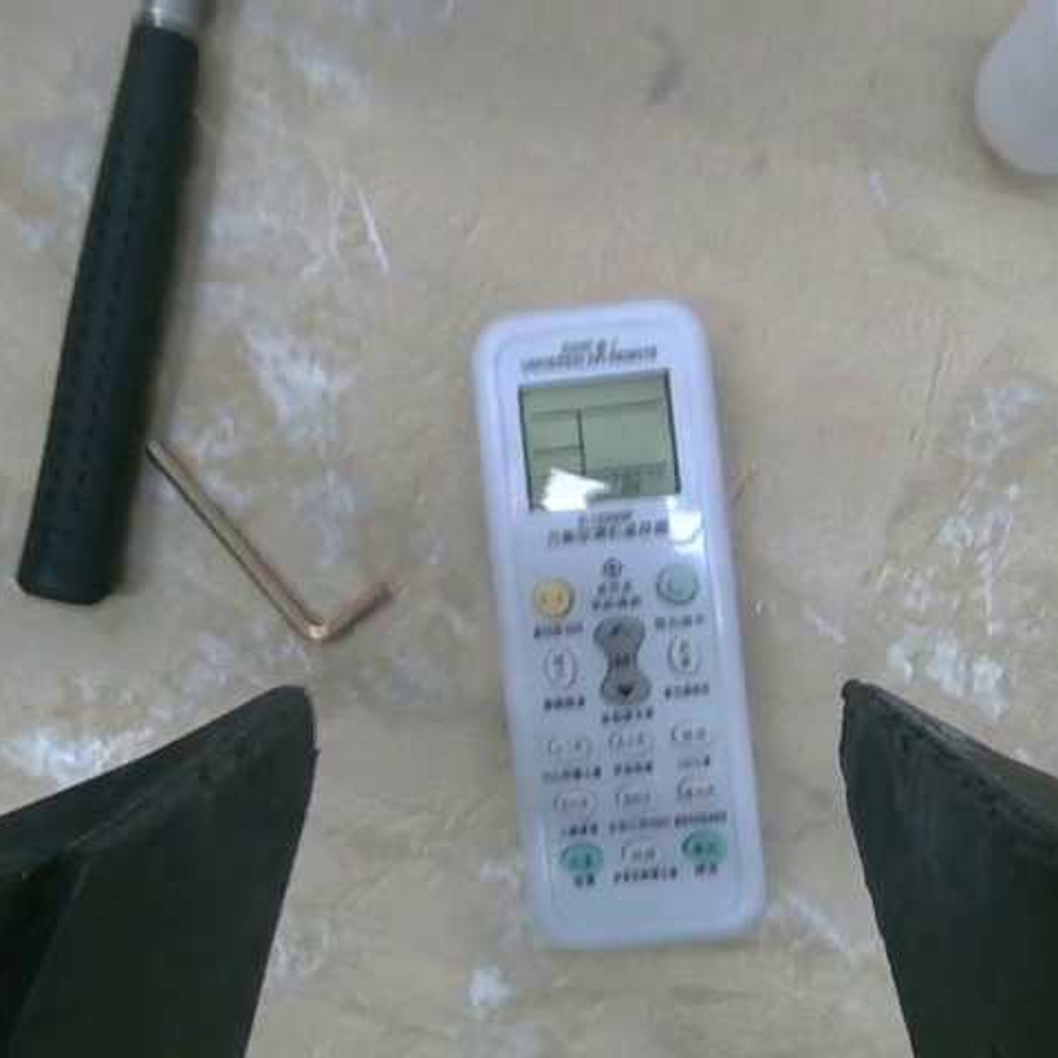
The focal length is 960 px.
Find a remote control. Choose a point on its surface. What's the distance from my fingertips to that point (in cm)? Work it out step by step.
Where the fingertips would meet: at (574, 712), depth ~ 14.8 cm
Remote control: at (591, 375), depth ~ 19.5 cm
Ahead = object depth - fingertip depth = 19.5 - 14.8 = 4.7 cm
Right of the fingertips ~ 0.3 cm
Down from the fingertips ~ -6.0 cm
Total distance = sqrt(ahead**2 + right**2 + down**2) = sqrt(4.7**2 + 0.3**2 + (-6.0)**2) = 7.6 cm
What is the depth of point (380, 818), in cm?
21.8
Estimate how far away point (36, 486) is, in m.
0.219
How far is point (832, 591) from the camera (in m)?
0.215
